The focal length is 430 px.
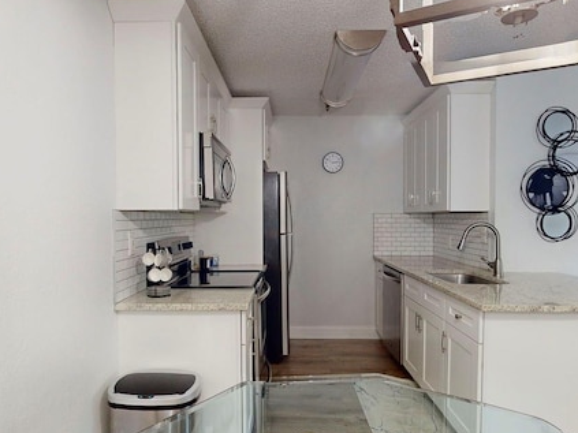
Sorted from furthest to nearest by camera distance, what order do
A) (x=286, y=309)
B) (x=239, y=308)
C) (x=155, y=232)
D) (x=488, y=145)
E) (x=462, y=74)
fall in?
(x=286, y=309), (x=488, y=145), (x=155, y=232), (x=239, y=308), (x=462, y=74)

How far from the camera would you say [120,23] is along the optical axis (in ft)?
6.89

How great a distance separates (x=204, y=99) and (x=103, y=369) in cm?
168

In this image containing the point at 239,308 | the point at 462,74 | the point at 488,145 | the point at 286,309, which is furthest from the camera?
the point at 286,309

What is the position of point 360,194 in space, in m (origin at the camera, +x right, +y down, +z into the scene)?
(0.79, -0.24, 4.77)

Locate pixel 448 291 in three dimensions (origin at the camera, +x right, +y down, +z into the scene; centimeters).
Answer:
(92, 44, 248)

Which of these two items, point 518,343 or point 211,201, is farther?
point 211,201

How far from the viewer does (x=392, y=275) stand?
3909mm

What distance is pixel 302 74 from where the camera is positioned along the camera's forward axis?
3.34 metres

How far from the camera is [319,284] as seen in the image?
473cm

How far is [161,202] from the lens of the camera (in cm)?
213

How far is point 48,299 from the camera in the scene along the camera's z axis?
4.88 feet

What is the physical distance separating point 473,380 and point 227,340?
51.4 inches

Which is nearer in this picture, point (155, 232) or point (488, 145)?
point (155, 232)

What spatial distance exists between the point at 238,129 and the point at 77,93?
2176mm

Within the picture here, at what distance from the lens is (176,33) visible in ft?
6.96

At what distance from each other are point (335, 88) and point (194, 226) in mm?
1701

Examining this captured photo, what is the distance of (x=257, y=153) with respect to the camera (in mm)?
3853

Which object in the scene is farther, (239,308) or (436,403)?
(239,308)

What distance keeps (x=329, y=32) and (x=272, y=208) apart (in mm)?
1699

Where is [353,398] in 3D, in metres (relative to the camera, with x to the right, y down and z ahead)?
(0.23, 0.64, 1.50)

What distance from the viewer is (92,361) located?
1.83m

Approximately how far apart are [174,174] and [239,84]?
5.69 ft
